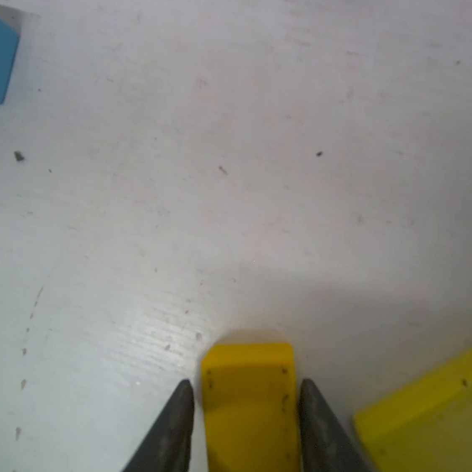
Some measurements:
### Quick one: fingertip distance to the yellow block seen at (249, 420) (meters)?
~0.014 m

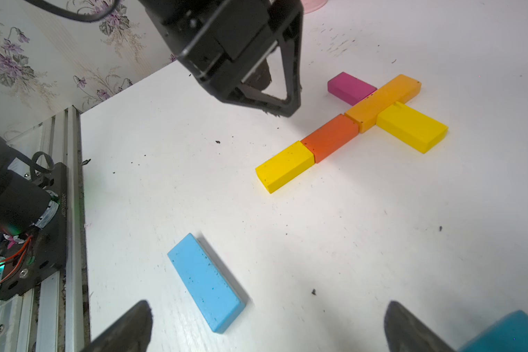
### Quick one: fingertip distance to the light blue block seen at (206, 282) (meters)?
~0.120 m

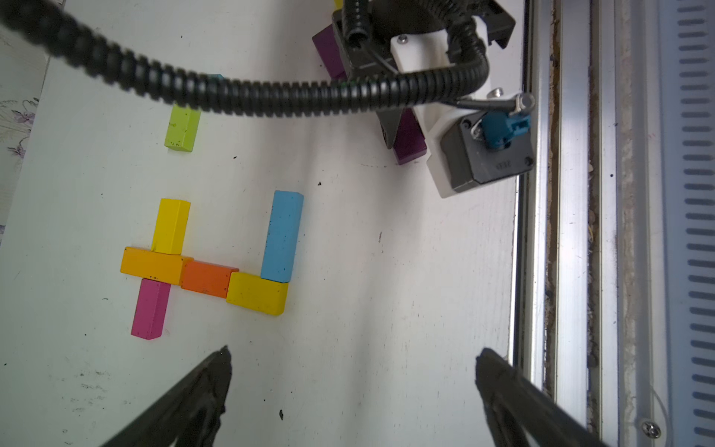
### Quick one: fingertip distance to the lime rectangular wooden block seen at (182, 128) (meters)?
~0.336 m

